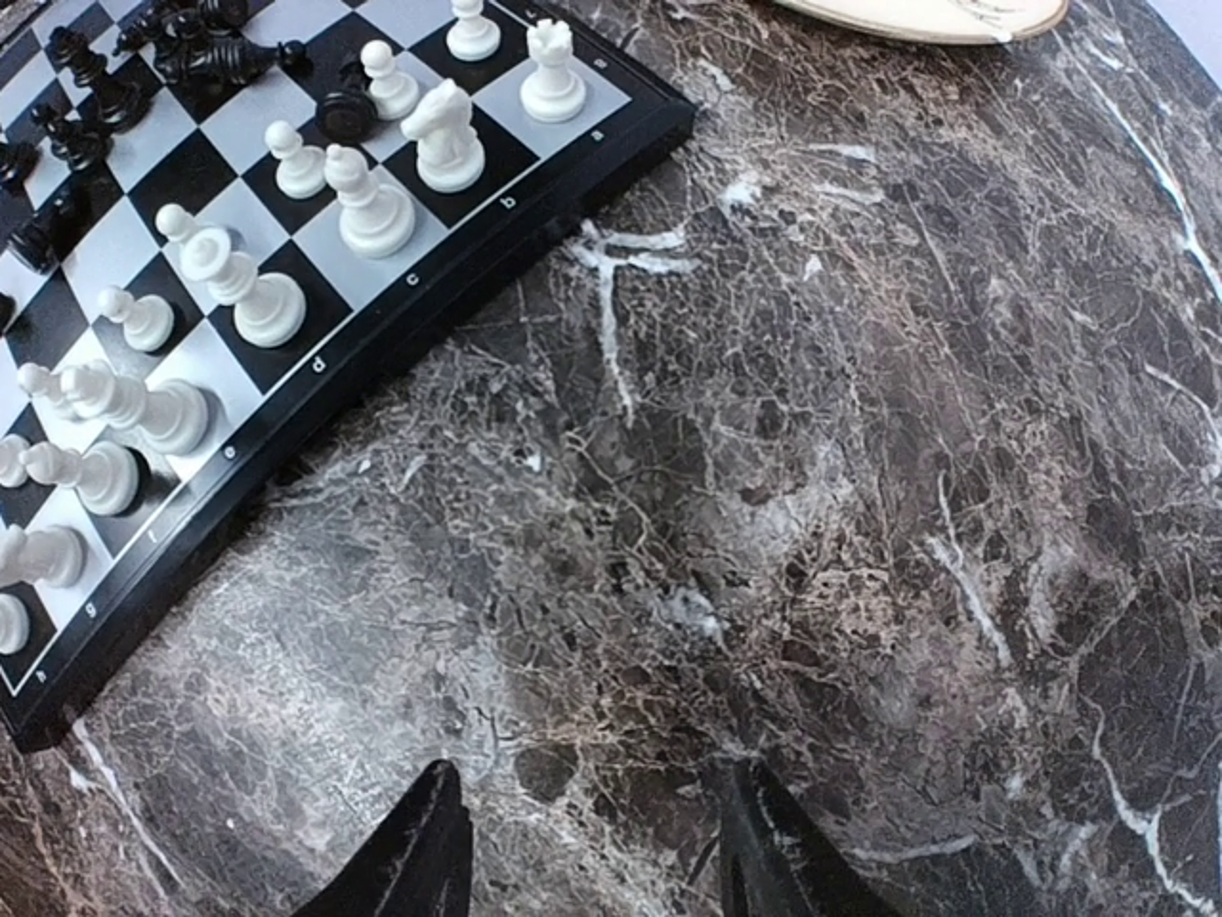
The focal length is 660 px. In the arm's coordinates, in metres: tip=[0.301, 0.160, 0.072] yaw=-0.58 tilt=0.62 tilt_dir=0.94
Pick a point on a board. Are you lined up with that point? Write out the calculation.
Board: pixel (197, 153)
Going straight down, the gripper lands at: (586, 711)
Offset right in the picture ≈ -0.120 m
Offset up in the picture ≈ 0.156 m
Picture right, in the arm's axes = (cos(yaw), sin(yaw)) = (cos(-0.58), sin(-0.58)) = (0.836, -0.548)
Picture up, in the arm's axes = (-sin(yaw), cos(yaw)) = (0.548, 0.836)
Move = offset right × picture right + offset up × picture up = -0.120 × (0.836, -0.548) + 0.156 × (0.548, 0.836) = (-0.015, 0.196) m
Target = tip + move = (0.301, 0.160) + (-0.015, 0.196) = (0.286, 0.356) m
Length of the move = √((-0.015)² + 0.196²) = 0.197 m
Lined up (within 0.02 m)? 0.197 ≥ 0.02, so no
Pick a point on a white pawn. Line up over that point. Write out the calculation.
White pawn: pixel (392, 86)
Going straight down, the gripper lands at: (586, 711)
Offset right in the picture ≈ -0.055 m
Offset up in the picture ≈ 0.164 m
Picture right, in the arm's axes = (cos(yaw), sin(yaw)) = (cos(-0.58), sin(-0.58)) = (0.836, -0.548)
Picture up, in the arm's axes = (-sin(yaw), cos(yaw)) = (0.548, 0.836)
Move = offset right × picture right + offset up × picture up = -0.055 × (0.836, -0.548) + 0.164 × (0.548, 0.836) = (0.044, 0.167) m
Target = tip + move = (0.301, 0.160) + (0.044, 0.167) = (0.345, 0.327) m
Length of the move = √(0.044² + 0.167²) = 0.173 m
Lined up before moving (within 0.02 m)? 0.173 ≥ 0.02, so no
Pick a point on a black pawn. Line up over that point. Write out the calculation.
Black pawn: pixel (125, 104)
Going straight down, the gripper lands at: (586, 711)
Offset right in the picture ≈ -0.153 m
Offset up in the picture ≈ 0.177 m
Picture right, in the arm's axes = (cos(yaw), sin(yaw)) = (cos(-0.58), sin(-0.58)) = (0.836, -0.548)
Picture up, in the arm's axes = (-sin(yaw), cos(yaw)) = (0.548, 0.836)
Move = offset right × picture right + offset up × picture up = -0.153 × (0.836, -0.548) + 0.177 × (0.548, 0.836) = (-0.031, 0.232) m
Target = tip + move = (0.301, 0.160) + (-0.031, 0.232) = (0.270, 0.392) m
Length of the move = √((-0.031)² + 0.232²) = 0.234 m
Lined up before moving (within 0.02 m)? 0.234 ≥ 0.02, so no
